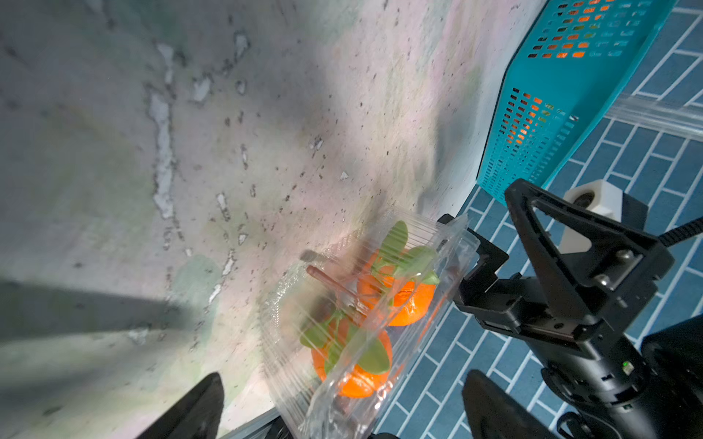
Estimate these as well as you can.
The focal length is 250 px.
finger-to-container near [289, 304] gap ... 2.3 inches
